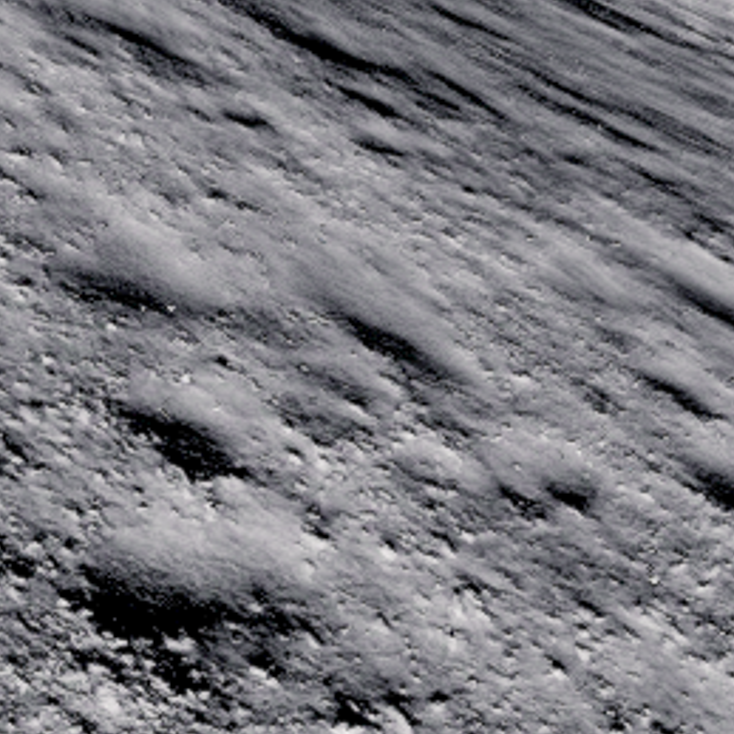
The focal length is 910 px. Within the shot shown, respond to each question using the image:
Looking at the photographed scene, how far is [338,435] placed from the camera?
4832 millimetres

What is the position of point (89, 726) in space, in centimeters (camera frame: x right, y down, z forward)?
(-94, 123, 287)

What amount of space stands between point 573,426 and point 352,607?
2555 mm

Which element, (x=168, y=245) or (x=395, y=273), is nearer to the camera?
(x=168, y=245)

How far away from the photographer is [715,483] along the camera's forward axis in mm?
6237

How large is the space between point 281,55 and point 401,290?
12.9ft

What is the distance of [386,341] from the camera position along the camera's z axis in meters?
5.82

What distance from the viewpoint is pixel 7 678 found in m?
2.86

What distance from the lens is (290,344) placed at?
531 cm

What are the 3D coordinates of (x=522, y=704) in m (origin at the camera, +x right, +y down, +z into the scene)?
(0.63, 1.44, 3.93)

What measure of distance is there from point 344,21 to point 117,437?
325 inches

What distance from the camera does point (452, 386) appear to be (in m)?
5.74

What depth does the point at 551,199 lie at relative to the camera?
9.18 m

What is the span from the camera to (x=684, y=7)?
69.5ft

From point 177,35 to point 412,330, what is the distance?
4.22 meters

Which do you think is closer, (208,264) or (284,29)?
(208,264)

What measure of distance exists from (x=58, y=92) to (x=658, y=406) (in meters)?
4.79

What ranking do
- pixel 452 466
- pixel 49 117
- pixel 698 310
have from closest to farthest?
pixel 452 466 → pixel 49 117 → pixel 698 310

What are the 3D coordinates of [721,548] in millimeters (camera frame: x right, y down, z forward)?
(1958, 1076, 5648)

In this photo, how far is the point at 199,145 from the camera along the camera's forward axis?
270 inches

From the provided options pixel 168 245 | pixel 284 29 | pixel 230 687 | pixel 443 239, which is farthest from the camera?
pixel 284 29

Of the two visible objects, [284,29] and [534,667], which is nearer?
[534,667]

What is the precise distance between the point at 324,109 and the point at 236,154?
179 centimetres
